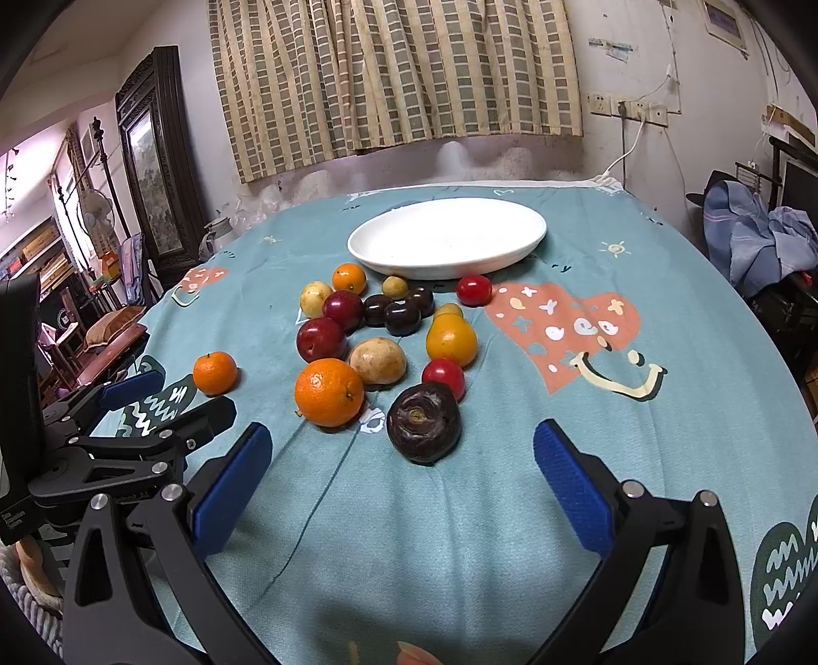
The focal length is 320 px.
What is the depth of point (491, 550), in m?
0.118
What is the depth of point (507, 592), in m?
0.097
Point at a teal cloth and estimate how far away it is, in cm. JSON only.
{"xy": [461, 557], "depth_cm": 11.9}
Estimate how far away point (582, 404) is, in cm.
17.4
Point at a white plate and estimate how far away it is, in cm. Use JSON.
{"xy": [447, 239], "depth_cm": 41.9}
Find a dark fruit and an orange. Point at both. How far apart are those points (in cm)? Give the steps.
Dark fruit: pixel (424, 416), depth ~ 17.5 cm
Orange: pixel (327, 386), depth ~ 19.0 cm
Gap in the image plane ~ 6.1 cm
Depth gap = 19.0 - 17.5 = 1.5 cm
Distance = sqrt(gap in the image plane**2 + depth gap**2) = sqrt(6.1**2 + 1.5**2) = 6.3 cm
